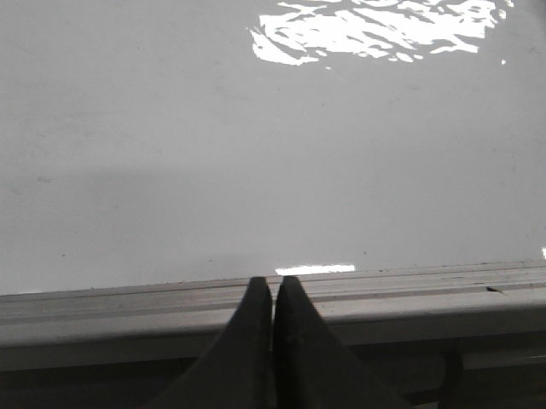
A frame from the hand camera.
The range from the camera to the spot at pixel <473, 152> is 202 mm.
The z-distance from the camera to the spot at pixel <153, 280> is 167 mm.
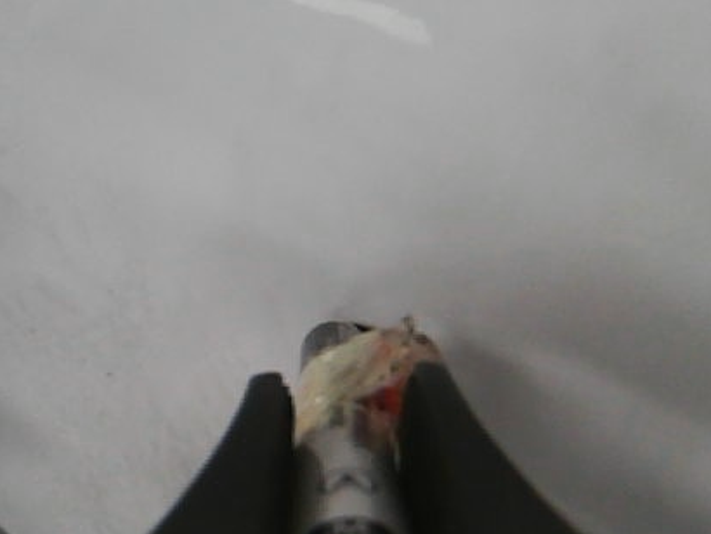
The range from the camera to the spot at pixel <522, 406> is 200 mm.
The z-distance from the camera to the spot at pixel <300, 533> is 83 mm.
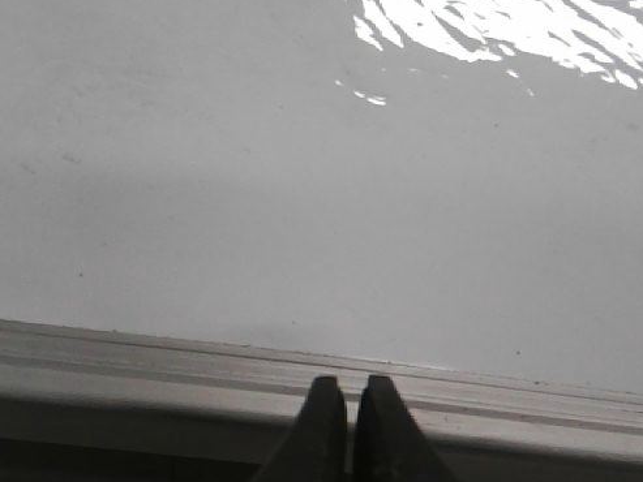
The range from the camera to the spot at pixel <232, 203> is 177 mm.
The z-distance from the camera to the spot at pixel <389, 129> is 179 mm.
